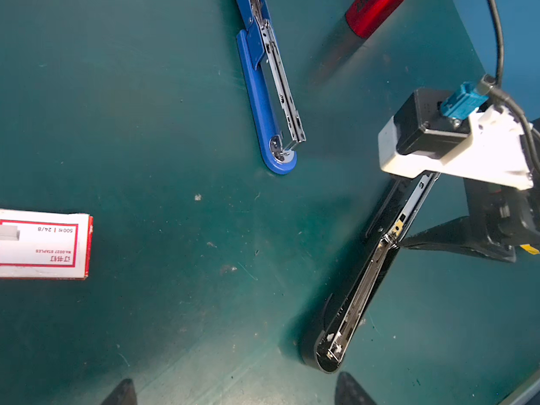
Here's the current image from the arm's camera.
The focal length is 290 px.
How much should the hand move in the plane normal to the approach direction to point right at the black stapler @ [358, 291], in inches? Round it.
Right: 4 in; down: 3 in.

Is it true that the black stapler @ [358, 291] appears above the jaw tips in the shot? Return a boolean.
True.

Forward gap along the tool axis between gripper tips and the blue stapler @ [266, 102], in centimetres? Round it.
Approx. 23 cm.

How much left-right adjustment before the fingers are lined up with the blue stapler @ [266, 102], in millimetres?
Right: 35 mm.

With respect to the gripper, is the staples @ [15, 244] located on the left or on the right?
Left.

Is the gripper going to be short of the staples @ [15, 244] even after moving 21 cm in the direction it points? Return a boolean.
False

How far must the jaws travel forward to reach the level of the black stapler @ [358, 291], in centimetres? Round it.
Approx. 13 cm.

